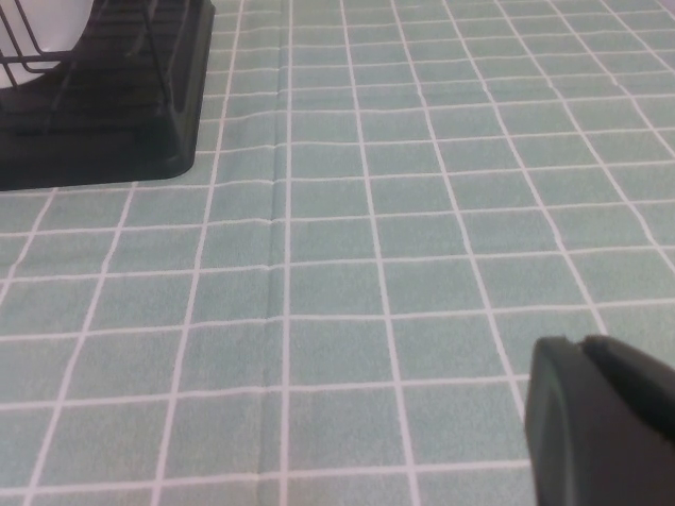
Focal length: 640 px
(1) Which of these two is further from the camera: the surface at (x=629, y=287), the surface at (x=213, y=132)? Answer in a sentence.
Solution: Seen from the camera, of the surface at (x=629, y=287) and the surface at (x=213, y=132) the further one is the surface at (x=213, y=132).
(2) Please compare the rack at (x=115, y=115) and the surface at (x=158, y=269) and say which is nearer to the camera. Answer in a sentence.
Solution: Comparing the rack at (x=115, y=115) and the surface at (x=158, y=269), the smaller distance from the camera belongs to the surface at (x=158, y=269).
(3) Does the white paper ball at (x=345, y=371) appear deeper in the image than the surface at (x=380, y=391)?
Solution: I can't spot any white paper ball.
